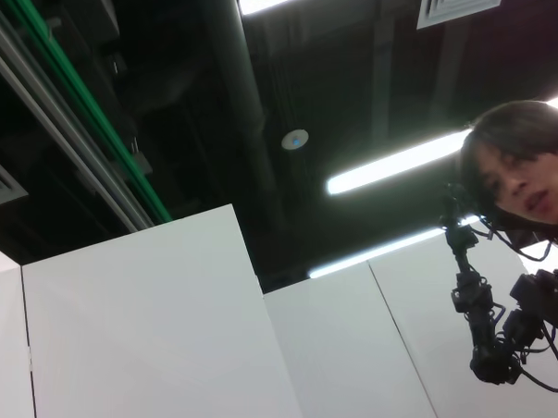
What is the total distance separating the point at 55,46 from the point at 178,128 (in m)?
0.998

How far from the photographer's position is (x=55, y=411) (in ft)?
2.779

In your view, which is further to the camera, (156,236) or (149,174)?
(149,174)

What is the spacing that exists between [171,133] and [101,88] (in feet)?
2.113

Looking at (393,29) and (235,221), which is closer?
(235,221)

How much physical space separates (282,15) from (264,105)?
2.184 feet

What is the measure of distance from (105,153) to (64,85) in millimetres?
461

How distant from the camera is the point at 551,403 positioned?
1.315 metres

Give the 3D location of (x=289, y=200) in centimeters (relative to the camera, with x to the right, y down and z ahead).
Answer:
(8.1, -7.0, 448.1)

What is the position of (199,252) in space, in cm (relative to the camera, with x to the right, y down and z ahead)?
(-14.0, 7.7, 98.6)

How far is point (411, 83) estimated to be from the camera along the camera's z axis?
12.412 feet

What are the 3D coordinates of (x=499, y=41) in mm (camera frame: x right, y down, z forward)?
(1369, -1047, 3571)

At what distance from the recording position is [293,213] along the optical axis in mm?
4463

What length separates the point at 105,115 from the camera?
2.859 m

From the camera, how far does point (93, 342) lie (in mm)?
904

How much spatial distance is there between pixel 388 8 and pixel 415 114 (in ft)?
3.464

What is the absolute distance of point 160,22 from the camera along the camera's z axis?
8.843 ft

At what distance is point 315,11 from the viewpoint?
3106 mm

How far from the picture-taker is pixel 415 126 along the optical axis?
420.9 centimetres

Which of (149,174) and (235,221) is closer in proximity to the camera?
(235,221)

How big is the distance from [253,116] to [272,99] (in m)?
0.464

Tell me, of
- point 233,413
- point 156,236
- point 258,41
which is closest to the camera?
point 233,413

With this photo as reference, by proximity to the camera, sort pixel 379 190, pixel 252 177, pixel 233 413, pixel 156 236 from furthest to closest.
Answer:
pixel 379 190 > pixel 252 177 > pixel 156 236 > pixel 233 413
